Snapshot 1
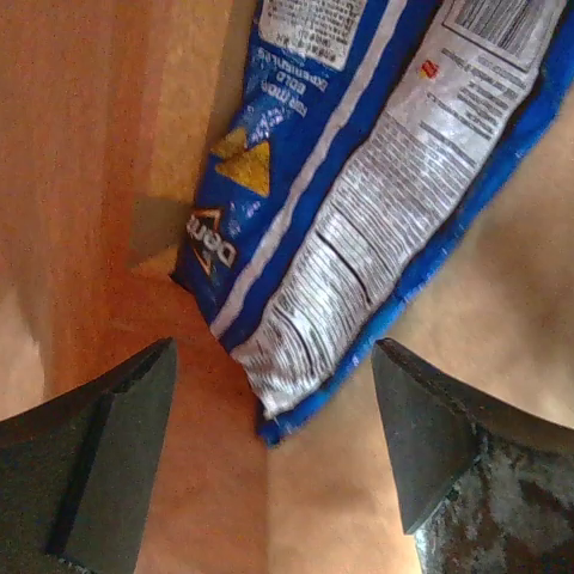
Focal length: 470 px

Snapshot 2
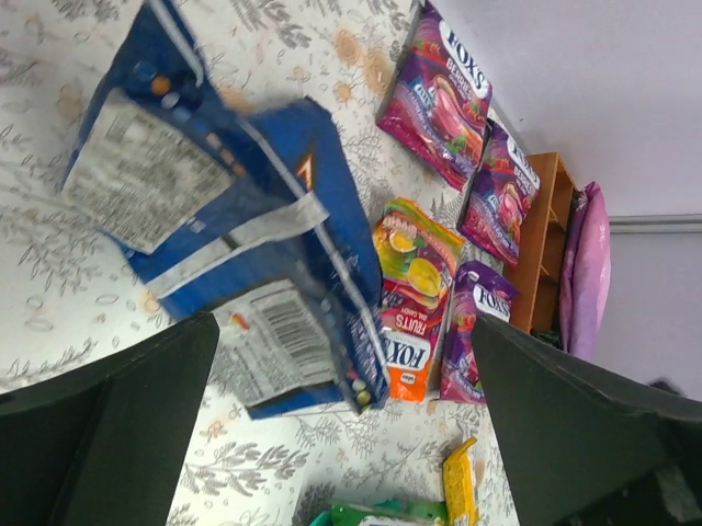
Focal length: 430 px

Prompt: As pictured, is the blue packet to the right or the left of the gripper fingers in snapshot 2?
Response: Left.

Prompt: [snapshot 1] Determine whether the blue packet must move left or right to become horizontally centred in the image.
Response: Left.

